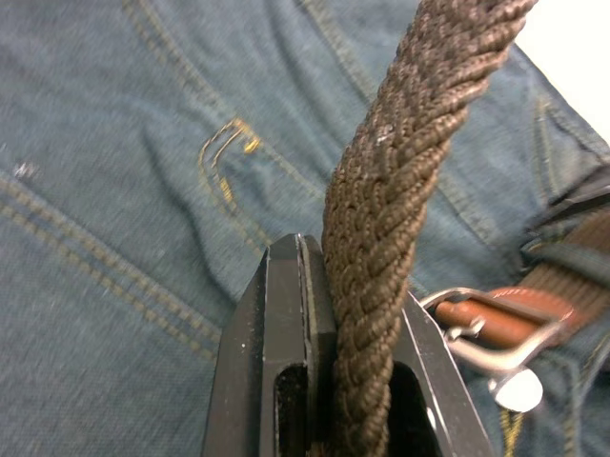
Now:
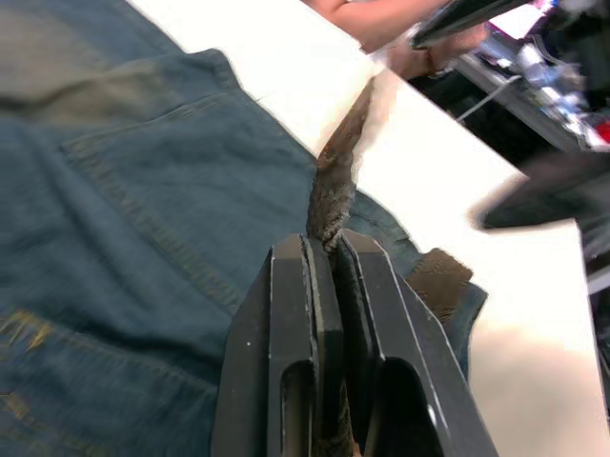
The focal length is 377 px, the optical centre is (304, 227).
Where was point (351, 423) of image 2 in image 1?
on the gripper
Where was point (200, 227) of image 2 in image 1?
hidden
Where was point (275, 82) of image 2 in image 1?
out of view
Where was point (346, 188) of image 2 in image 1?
moved
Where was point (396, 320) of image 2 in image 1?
on the gripper
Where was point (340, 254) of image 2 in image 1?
on the gripper
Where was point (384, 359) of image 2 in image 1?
on the gripper
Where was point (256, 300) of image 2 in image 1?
on the gripper
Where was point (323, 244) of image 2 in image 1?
on the gripper
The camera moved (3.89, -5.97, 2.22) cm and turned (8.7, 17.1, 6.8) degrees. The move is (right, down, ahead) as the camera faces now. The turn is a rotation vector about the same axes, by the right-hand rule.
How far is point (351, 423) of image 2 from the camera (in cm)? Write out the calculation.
Same point in image 1: it moves with the camera, so can't triangulate
Estimated depth ≈ 6.4 cm
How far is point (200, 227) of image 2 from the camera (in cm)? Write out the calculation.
Same point in image 1: hidden, so can't triangulate
Estimated depth ≈ 25.9 cm
